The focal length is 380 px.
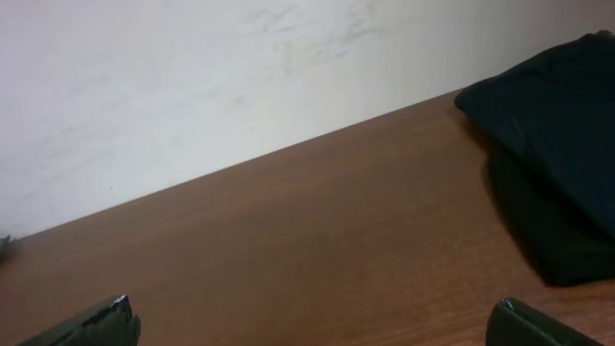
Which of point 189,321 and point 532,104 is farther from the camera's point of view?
point 532,104

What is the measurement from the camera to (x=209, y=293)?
1.275 feet

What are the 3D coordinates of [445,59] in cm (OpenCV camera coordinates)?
(21.5, -17.7, 59.1)

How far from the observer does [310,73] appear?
585 mm

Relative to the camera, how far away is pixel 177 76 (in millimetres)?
574

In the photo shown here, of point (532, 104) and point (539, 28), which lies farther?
point (539, 28)

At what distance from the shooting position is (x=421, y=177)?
0.440m

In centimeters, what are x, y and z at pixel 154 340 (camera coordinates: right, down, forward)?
(-14.4, 15.8, 35.7)

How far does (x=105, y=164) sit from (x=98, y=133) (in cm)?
5.6

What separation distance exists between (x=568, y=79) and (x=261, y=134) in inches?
16.88

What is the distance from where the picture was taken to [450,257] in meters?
0.325

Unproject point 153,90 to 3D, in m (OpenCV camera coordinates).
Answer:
(-0.235, -0.125, 0.581)

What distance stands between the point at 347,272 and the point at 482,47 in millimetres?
440

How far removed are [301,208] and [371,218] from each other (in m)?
0.099

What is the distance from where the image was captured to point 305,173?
0.543 m

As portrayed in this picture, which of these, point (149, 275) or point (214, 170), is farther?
point (214, 170)

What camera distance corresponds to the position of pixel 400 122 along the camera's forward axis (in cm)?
58.3

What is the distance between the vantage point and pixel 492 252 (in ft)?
1.032

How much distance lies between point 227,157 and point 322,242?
11.80 inches

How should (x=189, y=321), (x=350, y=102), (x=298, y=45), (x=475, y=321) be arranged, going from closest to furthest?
(x=475, y=321) → (x=189, y=321) → (x=298, y=45) → (x=350, y=102)

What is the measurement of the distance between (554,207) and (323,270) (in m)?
0.210

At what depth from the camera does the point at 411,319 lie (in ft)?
0.940

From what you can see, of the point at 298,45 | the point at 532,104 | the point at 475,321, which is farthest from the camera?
the point at 298,45
